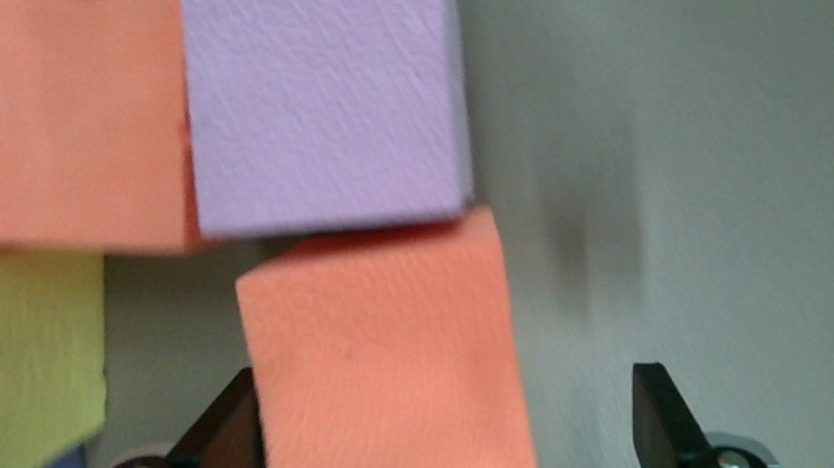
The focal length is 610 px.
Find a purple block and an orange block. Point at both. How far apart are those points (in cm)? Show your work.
Purple block: pixel (325, 63), depth ~ 13.4 cm
Orange block: pixel (395, 420), depth ~ 12.6 cm
Gap in the image plane ~ 7.7 cm
Depth gap = 13.4 - 12.6 = 0.8 cm
Distance = sqrt(gap in the image plane**2 + depth gap**2) = sqrt(7.7**2 + 0.8**2) = 7.7 cm
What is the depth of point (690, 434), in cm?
11.5
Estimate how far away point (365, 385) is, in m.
0.13
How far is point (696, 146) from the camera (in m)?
0.20
